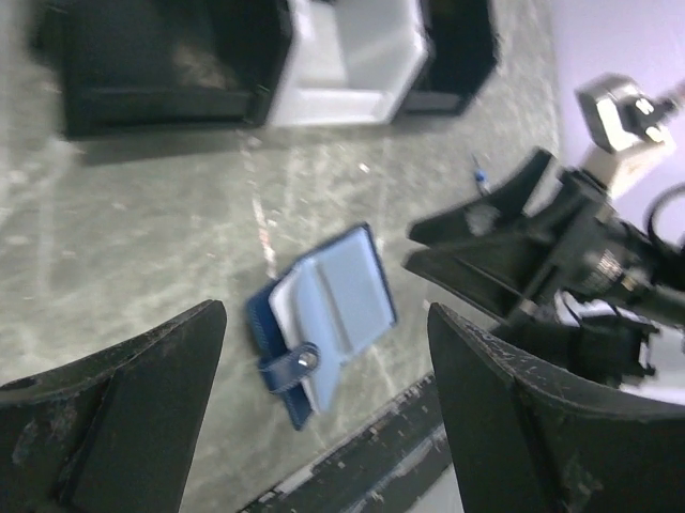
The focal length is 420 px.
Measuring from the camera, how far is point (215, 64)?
10.98 inches

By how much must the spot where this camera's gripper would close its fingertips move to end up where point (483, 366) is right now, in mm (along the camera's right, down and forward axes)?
(29, 4, -60)

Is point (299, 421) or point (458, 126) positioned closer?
point (299, 421)

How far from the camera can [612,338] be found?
47.2cm

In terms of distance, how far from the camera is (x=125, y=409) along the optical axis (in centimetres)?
8.2

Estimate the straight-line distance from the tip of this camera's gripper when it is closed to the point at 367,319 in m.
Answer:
0.226

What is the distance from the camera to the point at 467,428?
0.100 meters

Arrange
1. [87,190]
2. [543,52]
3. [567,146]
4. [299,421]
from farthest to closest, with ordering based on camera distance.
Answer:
[567,146] → [543,52] → [299,421] → [87,190]

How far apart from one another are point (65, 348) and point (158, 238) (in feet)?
0.261

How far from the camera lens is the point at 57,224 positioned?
22.5 centimetres

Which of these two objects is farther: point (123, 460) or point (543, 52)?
point (543, 52)

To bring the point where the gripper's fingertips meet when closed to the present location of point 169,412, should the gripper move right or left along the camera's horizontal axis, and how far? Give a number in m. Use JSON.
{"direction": "left", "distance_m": 0.043}

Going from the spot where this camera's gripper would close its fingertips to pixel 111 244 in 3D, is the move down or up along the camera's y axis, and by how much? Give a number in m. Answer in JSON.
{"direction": "up", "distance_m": 0.028}

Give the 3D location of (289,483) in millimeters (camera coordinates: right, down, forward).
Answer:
(-41, 176, 326)

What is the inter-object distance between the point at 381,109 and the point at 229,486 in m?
0.306

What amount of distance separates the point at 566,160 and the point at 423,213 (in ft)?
1.339

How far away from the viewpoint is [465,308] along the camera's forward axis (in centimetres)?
49.3

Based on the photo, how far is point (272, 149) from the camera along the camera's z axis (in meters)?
0.316

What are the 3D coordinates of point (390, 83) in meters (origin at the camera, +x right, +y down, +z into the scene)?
(0.038, -0.138, 0.329)

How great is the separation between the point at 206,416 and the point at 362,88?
28.2 cm

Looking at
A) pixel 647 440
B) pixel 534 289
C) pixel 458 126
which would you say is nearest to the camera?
pixel 647 440

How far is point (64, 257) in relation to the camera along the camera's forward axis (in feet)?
0.745

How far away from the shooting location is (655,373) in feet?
1.457

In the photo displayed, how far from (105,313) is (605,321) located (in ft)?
1.672

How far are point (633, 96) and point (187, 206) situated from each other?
10.93 inches

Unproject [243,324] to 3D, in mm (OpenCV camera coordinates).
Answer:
(-70, 47, 301)

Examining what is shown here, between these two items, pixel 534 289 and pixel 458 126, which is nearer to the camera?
pixel 534 289
